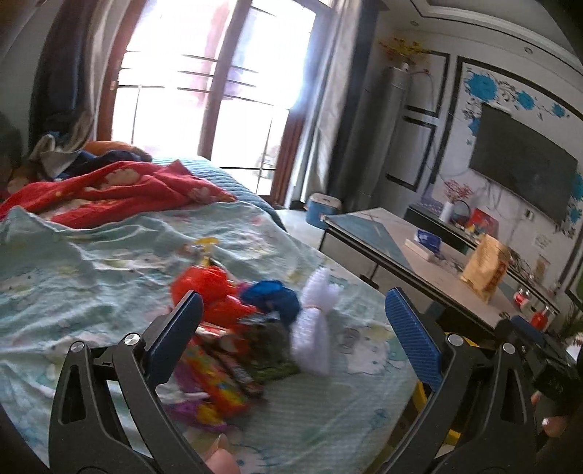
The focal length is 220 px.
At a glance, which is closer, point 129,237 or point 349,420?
point 349,420

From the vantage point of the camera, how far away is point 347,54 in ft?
4.841

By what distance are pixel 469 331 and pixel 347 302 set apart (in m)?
0.704

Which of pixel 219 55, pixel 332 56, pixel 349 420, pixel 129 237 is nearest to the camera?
pixel 349 420

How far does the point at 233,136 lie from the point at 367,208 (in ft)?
5.140

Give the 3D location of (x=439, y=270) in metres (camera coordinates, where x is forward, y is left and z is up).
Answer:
(0.845, -0.664, -0.169)

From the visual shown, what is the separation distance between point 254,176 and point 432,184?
6.121ft

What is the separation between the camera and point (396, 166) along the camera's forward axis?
2.314m

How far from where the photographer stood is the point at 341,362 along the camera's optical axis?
0.232m

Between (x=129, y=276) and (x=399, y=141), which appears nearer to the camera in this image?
(x=129, y=276)

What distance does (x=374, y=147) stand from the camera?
2.134 metres

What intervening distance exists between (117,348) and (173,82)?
172.4 cm

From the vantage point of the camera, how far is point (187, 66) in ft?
3.745

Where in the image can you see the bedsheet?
[91,276]

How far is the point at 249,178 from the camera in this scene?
2.020 meters

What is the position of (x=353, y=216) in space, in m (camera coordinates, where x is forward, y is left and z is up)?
(1.186, -0.336, 0.090)

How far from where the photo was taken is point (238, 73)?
1.416 m

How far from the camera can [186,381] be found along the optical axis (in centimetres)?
14.5
